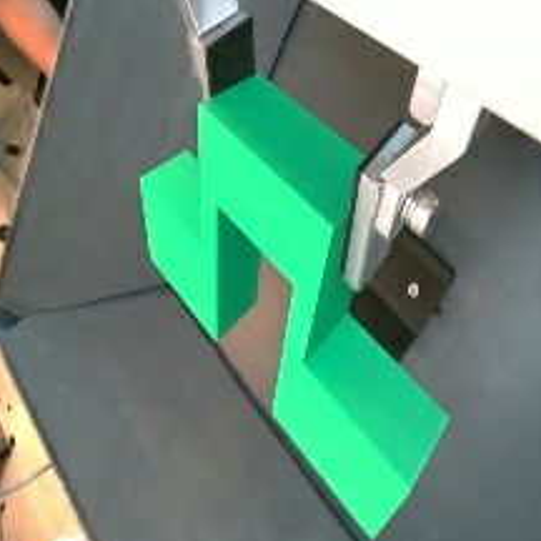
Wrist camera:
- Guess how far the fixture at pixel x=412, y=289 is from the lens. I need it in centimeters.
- roughly 37.6cm
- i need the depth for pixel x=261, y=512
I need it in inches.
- roughly 16.7in
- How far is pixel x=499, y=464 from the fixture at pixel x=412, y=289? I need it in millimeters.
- roughly 142mm
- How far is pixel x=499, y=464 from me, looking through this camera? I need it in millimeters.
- roughly 352mm
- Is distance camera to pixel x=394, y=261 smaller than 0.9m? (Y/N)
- Y
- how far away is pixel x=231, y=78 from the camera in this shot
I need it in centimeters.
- roughly 14.5cm
